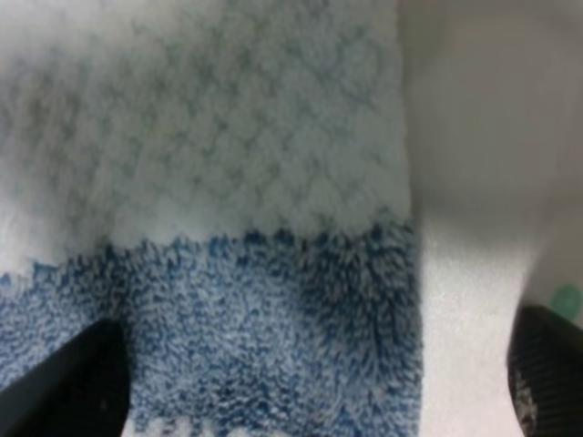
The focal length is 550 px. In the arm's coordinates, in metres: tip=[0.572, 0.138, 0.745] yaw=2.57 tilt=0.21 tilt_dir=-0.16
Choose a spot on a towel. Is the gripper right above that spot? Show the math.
Towel: pixel (205, 179)
Where the gripper would land: (310, 356)
Error right in the image ≈ -0.021 m
Error up in the image ≈ 0.041 m
Image right, in the arm's axes = (cos(yaw), sin(yaw)) = (cos(2.57), sin(2.57)) = (-0.841, 0.541)
Image up, in the arm's axes = (-sin(yaw), cos(yaw)) = (-0.541, -0.841)
Move = error right × image right + error up × image up = -0.021 × (-0.841, 0.541) + 0.041 × (-0.541, -0.841) = (-0.005, -0.046) m
Goal = tip + move = (0.572, 0.138) + (-0.005, -0.046) = (0.567, 0.092) m
Distance to move = √((-0.005)² + (-0.046)²) = 0.046 m
Lined up (within 0.02 m)? 0.046 ≥ 0.02, so no
